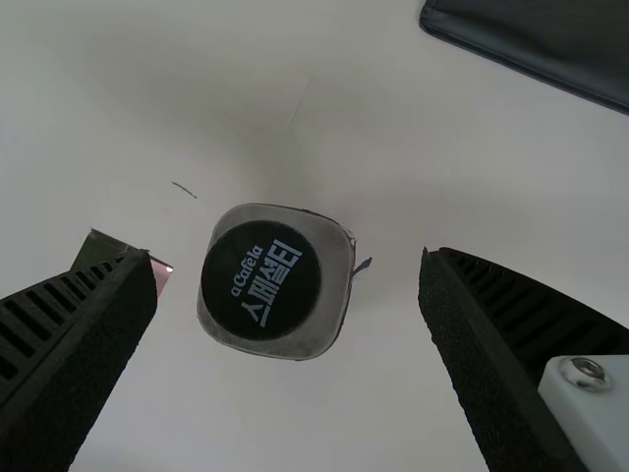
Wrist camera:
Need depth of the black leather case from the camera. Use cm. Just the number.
27.4
